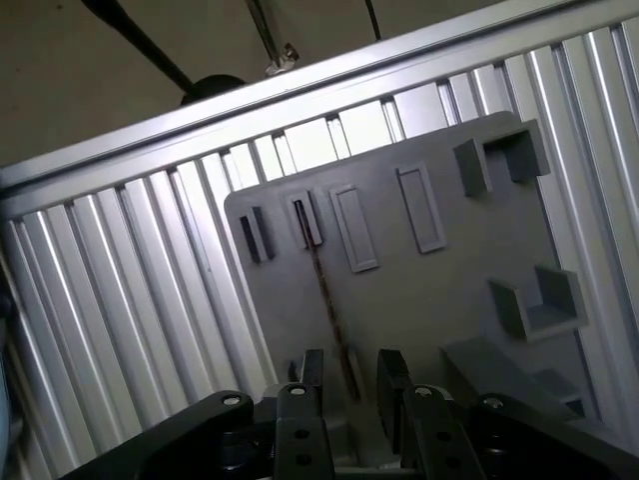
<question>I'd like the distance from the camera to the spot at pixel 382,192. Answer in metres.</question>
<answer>It's 0.265 metres away.</answer>
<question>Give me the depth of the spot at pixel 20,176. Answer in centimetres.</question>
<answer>It's 27.9 centimetres away.</answer>
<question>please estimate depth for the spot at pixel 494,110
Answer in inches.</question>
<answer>The depth is 10.5 inches.</answer>
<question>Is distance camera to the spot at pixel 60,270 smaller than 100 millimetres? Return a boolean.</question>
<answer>false</answer>
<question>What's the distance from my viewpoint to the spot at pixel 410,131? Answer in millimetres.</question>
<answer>Somewhere near 270 millimetres.</answer>
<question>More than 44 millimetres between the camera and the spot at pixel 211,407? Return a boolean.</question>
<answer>true</answer>
